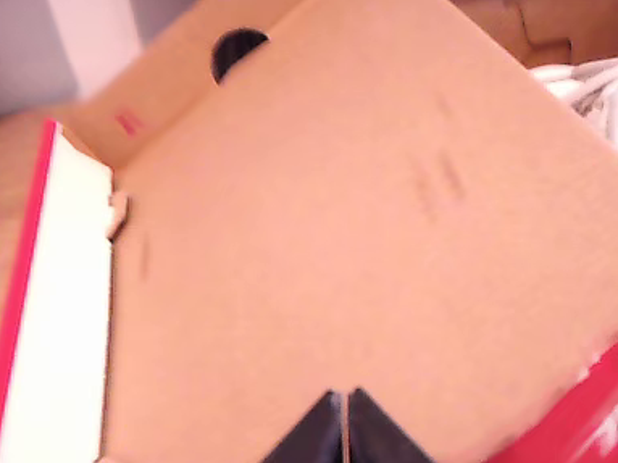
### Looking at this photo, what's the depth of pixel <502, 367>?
17 cm

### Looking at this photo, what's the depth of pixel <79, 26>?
53 cm

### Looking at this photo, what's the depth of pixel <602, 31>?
45 cm

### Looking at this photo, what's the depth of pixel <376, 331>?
20 cm

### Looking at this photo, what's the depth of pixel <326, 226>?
25 cm

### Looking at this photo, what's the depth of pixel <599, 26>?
45 cm

